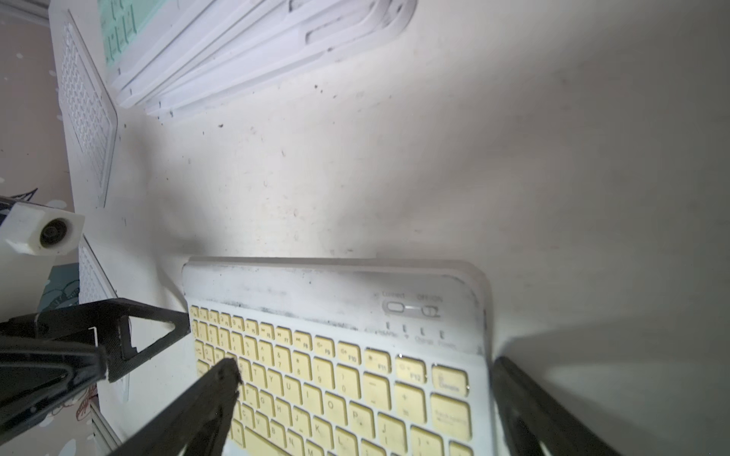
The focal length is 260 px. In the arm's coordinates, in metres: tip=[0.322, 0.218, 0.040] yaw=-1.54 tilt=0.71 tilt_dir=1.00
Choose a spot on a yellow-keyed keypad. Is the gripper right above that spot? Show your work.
Yellow-keyed keypad: pixel (330, 396)
Spot straight below the gripper: (393, 345)
Error right in the image ≈ -0.036 m
Error up in the image ≈ -0.037 m
Image right, in the arm's axes = (cos(yaw), sin(yaw)) = (cos(-1.54), sin(-1.54)) = (0.031, -1.000)
Image up, in the arm's axes = (-sin(yaw), cos(yaw)) = (1.000, 0.031)
Move = error right × image right + error up × image up = -0.036 × (0.031, -1.000) + (-0.037) × (1.000, 0.031) = (-0.038, 0.035) m
New position = tip + move = (0.322, 0.218) + (-0.038, 0.035) = (0.284, 0.253) m
Length of the move = √((-0.038)² + 0.035²) = 0.052 m
Lined up (within 0.02 m)? 0.052 ≥ 0.02, so no
